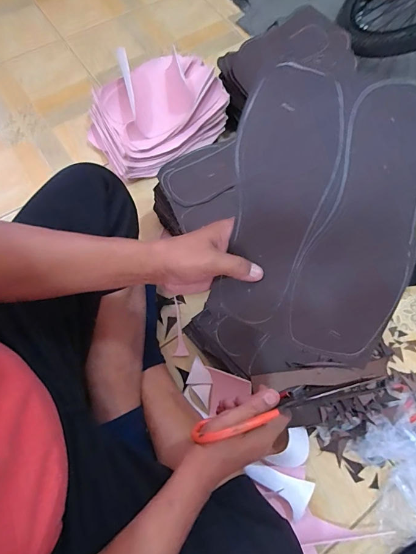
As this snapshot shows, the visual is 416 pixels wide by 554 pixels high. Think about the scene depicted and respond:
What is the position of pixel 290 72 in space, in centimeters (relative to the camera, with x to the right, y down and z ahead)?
(8.1, -19.9, 33.3)

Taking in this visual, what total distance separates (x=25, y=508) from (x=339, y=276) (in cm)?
34.1

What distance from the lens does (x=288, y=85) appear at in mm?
335

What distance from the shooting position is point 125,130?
0.706 metres

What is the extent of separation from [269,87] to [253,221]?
0.133 metres

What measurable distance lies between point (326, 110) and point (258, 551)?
0.469 meters

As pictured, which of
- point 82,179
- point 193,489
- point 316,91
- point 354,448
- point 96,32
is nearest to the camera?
point 316,91

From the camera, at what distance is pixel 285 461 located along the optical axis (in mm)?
505

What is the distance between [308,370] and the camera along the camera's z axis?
0.582 m

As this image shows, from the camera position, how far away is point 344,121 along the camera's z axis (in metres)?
0.324

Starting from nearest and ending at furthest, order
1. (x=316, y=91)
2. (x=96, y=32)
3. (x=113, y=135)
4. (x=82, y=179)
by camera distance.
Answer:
(x=316, y=91), (x=82, y=179), (x=113, y=135), (x=96, y=32)

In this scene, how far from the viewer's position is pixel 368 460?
1.809 ft

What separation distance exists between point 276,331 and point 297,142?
14.15 inches

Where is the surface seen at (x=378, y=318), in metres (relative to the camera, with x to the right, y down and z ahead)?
(0.168, 0.041, 0.339)

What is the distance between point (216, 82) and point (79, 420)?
2.186 ft

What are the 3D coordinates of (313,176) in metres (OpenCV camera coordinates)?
(0.102, -0.098, 0.332)

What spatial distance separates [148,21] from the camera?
90.3cm

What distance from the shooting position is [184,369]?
60.4 cm

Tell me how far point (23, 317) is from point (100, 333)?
0.100 meters

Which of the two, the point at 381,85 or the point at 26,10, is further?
the point at 26,10

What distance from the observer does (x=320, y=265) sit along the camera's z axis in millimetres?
354

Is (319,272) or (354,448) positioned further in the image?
(354,448)

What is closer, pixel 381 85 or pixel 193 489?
pixel 381 85
